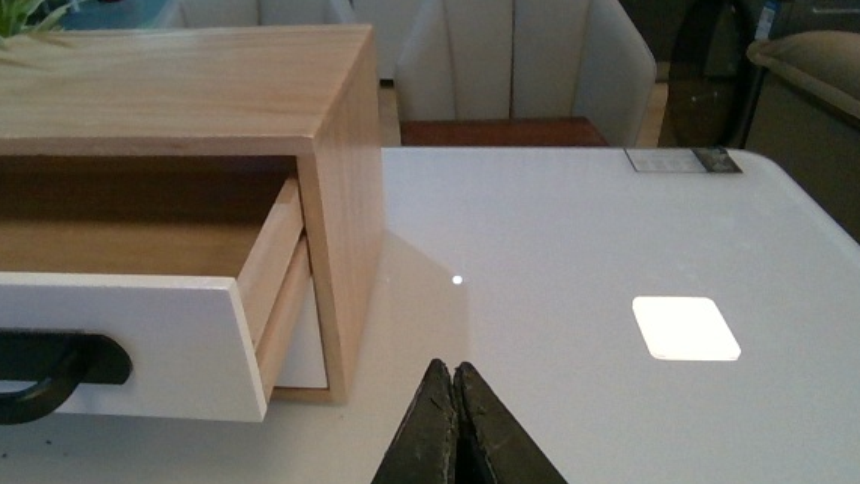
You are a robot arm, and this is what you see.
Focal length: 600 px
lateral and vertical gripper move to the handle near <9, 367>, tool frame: left: 18 centimeters, down: 11 centimeters
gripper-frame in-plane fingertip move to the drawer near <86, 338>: left: 14 centimeters, down: 9 centimeters
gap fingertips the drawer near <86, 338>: 21 centimeters
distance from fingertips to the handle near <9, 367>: 24 centimeters
